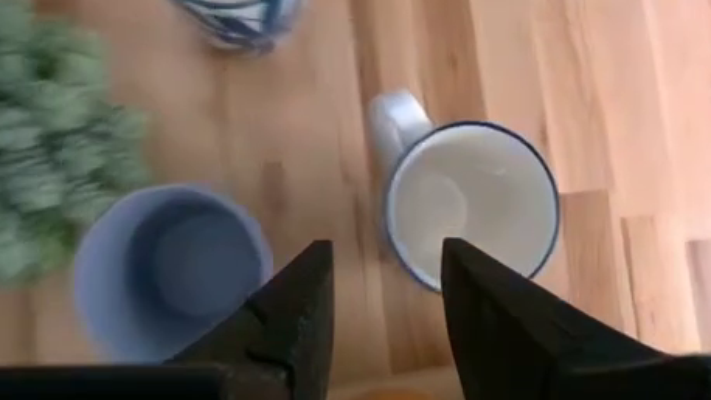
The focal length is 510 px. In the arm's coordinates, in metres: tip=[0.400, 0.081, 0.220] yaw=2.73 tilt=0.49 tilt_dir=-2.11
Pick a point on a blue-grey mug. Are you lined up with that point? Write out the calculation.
Blue-grey mug: pixel (174, 259)
Where the gripper would land: (339, 244)
Offset right in the image ≈ -0.106 m
Offset up in the image ≈ -0.010 m
Image right, in the arm's axes = (cos(yaw), sin(yaw)) = (cos(2.73), sin(2.73)) = (-0.916, 0.400)
Image up, in the arm's axes = (-sin(yaw), cos(yaw)) = (-0.400, -0.916)
Move = offset right × image right + offset up × image up = -0.106 × (-0.916, 0.400) + (-0.010) × (-0.400, -0.916) = (0.101, -0.033) m
Target = tip + move = (0.400, 0.081) + (0.101, -0.033) = (0.501, 0.048) m
Distance to move = √(0.101² + (-0.033)²) = 0.106 m
Lined up (within 0.02 m)? 0.106 ≥ 0.02, so no
